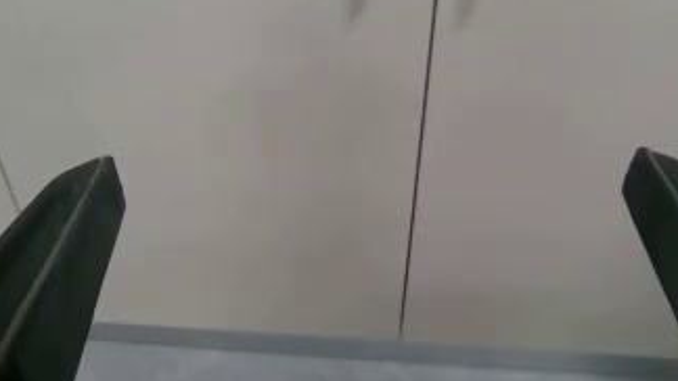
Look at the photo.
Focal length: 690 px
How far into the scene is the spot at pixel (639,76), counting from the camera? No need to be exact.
about 21in
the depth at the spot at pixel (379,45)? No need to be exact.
about 21in
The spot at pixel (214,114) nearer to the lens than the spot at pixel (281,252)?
yes
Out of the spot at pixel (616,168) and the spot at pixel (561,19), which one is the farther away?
the spot at pixel (616,168)
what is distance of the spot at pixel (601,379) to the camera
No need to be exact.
about 34in
